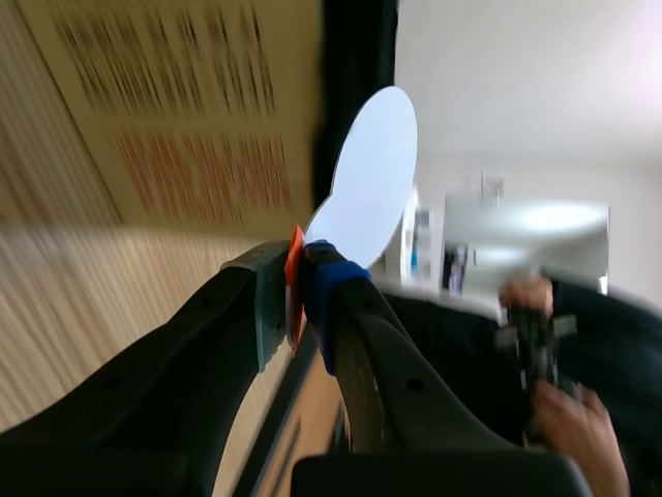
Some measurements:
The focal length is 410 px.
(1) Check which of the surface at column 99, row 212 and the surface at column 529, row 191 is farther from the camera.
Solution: the surface at column 529, row 191
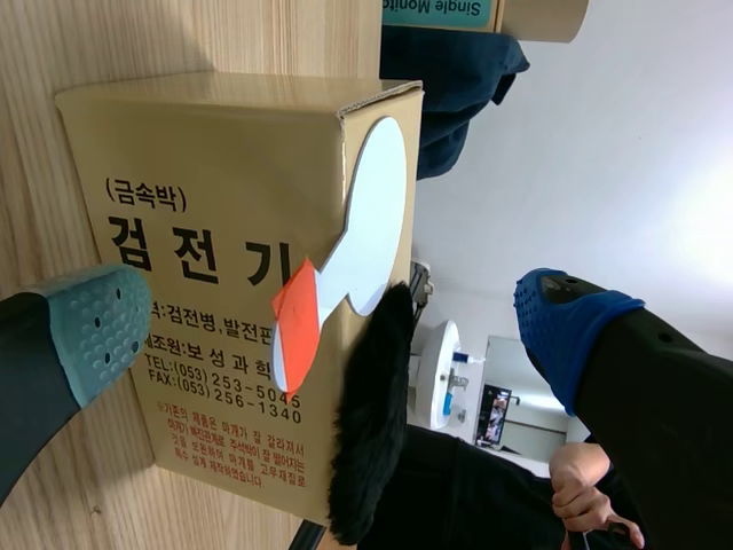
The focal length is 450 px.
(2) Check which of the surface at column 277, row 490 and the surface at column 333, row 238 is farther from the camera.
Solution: the surface at column 277, row 490
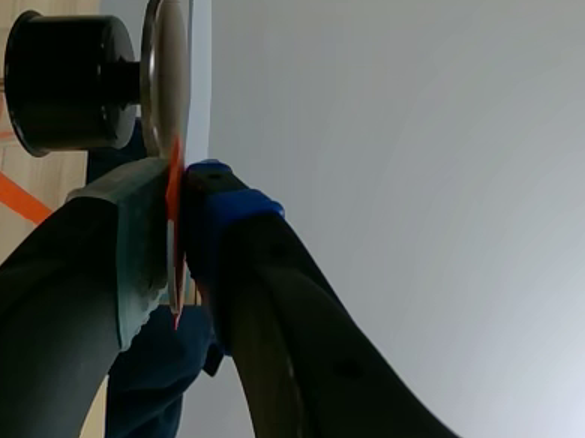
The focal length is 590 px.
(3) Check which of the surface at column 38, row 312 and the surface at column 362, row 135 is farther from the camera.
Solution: the surface at column 362, row 135
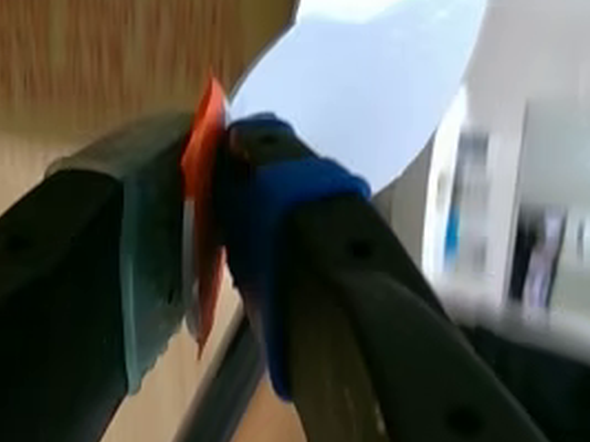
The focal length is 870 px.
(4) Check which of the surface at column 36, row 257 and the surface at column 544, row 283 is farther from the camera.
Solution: the surface at column 544, row 283
